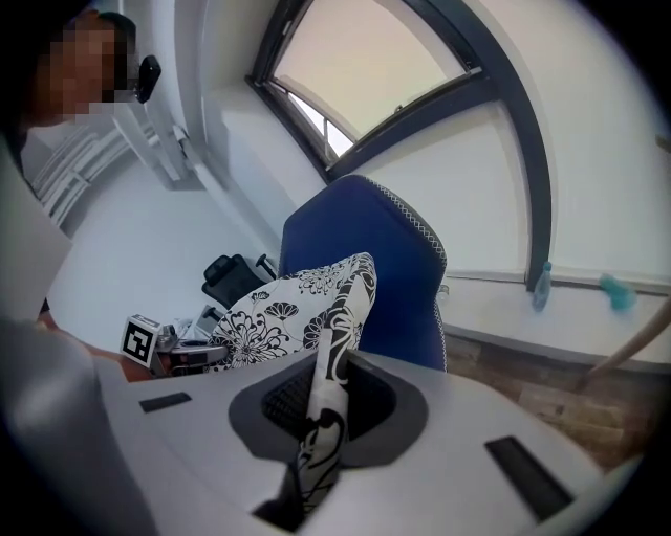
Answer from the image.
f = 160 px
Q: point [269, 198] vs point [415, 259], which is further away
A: Point [269, 198].
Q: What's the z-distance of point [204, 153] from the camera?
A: About 103.5 centimetres.
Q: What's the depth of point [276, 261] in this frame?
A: About 131.5 centimetres.
